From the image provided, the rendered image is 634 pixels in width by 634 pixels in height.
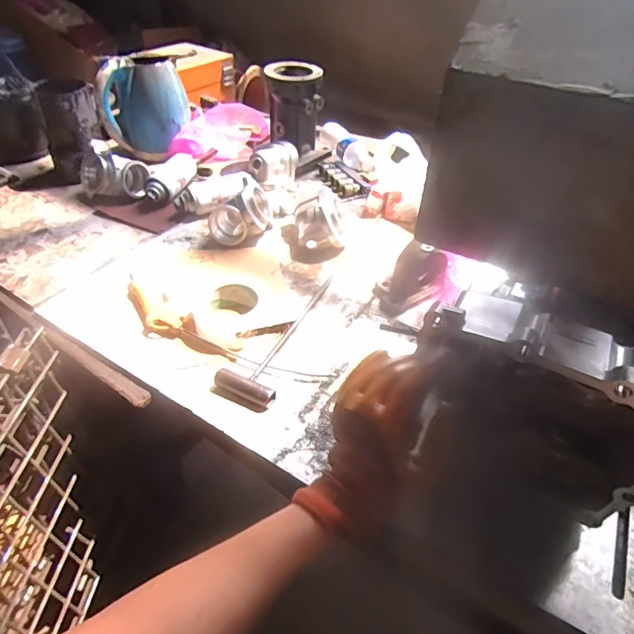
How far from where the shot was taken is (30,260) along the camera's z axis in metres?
0.83

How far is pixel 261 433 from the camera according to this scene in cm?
58.3

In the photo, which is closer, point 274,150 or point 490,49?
point 490,49

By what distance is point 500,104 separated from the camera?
0.767 feet

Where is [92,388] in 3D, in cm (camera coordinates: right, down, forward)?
(-36.9, 11.8, 77.0)

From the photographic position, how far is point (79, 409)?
2.497 ft

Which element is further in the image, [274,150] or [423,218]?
[274,150]

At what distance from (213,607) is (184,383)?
1.131 ft

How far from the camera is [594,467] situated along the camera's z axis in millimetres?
458

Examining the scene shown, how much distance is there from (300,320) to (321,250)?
0.647 ft

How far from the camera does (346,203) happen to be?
3.377 ft

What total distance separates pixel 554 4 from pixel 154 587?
430mm

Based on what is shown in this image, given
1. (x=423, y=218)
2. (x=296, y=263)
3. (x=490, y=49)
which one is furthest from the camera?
(x=296, y=263)

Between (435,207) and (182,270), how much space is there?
0.61 metres

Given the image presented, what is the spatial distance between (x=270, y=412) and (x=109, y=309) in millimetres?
333

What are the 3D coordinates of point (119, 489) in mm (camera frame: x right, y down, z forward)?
(-350, 305, 829)

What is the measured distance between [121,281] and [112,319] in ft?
0.29

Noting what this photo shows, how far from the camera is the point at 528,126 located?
0.23 meters

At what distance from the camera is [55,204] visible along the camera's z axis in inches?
38.94

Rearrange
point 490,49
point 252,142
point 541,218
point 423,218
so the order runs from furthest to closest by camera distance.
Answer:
point 252,142
point 423,218
point 541,218
point 490,49

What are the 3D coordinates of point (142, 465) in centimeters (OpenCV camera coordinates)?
(-31.9, 27.2, 85.7)

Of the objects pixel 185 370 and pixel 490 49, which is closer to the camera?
pixel 490 49

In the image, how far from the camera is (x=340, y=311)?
2.491 ft
